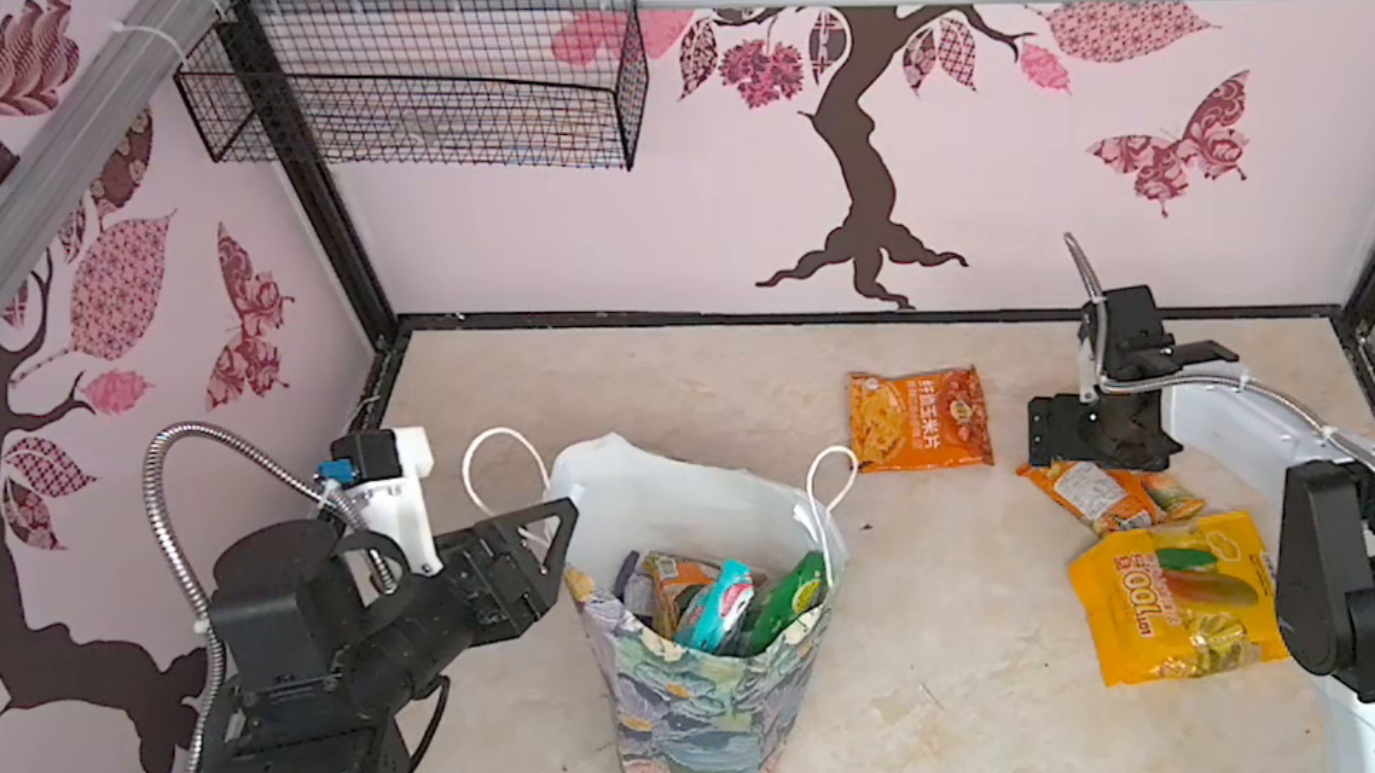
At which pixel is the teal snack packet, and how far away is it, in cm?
(726, 615), 73.9 cm
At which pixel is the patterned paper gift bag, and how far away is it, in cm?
(705, 598), 73.8 cm
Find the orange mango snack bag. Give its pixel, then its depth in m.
(676, 580), 0.905 m
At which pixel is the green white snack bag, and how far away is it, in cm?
(803, 587), 77.2 cm
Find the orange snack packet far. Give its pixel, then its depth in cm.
(933, 419), 110.8 cm
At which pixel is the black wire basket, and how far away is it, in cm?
(366, 86), 122.7 cm
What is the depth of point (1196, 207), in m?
1.186
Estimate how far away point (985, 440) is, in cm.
110.7
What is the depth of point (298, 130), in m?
1.031
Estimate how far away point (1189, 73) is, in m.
1.049
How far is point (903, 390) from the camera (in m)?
1.127
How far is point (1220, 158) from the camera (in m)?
1.147
